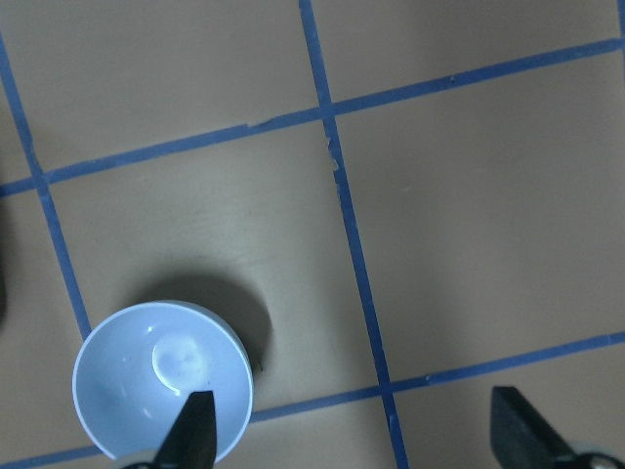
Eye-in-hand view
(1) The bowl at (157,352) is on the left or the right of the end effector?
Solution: Left.
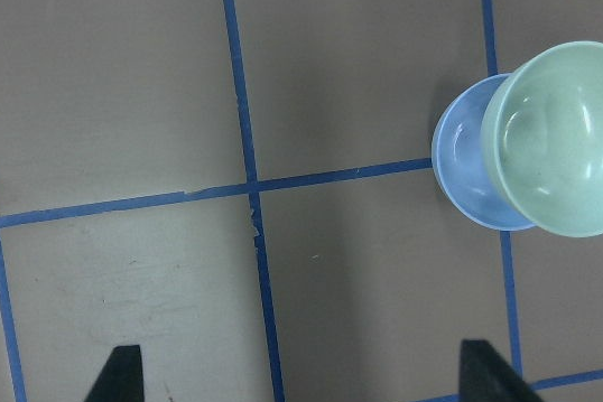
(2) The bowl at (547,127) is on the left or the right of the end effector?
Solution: Right.
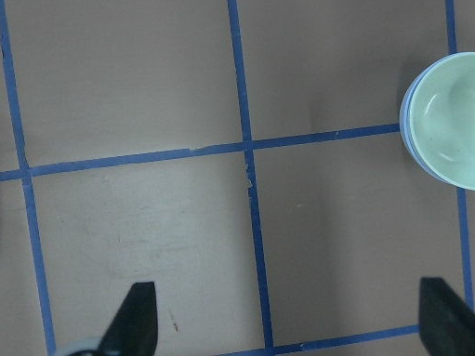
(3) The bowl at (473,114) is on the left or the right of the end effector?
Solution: Right.
